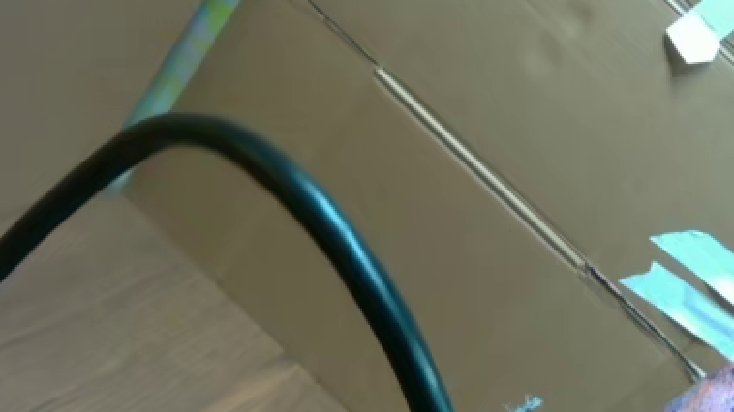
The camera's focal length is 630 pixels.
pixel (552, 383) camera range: 86 cm
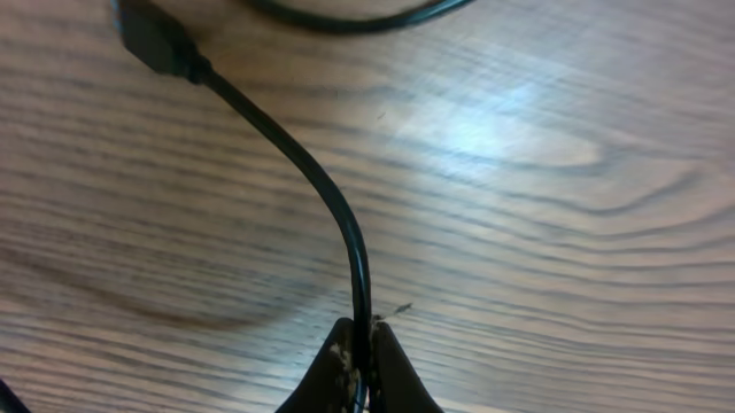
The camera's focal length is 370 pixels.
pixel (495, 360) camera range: 16 cm
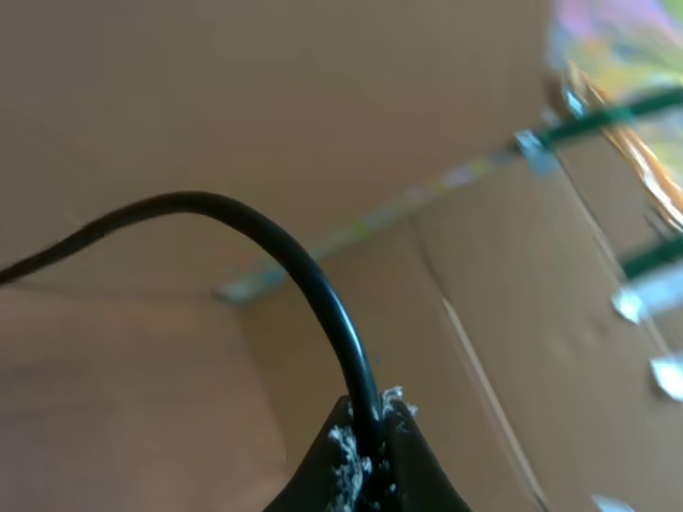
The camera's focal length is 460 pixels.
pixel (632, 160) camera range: 82 cm
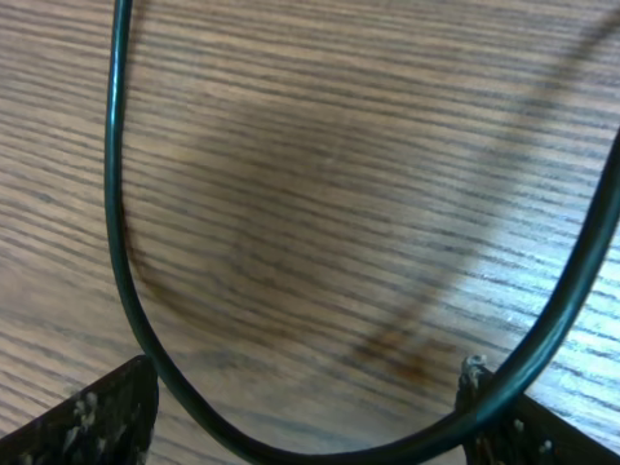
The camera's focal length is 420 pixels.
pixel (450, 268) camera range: 12 cm
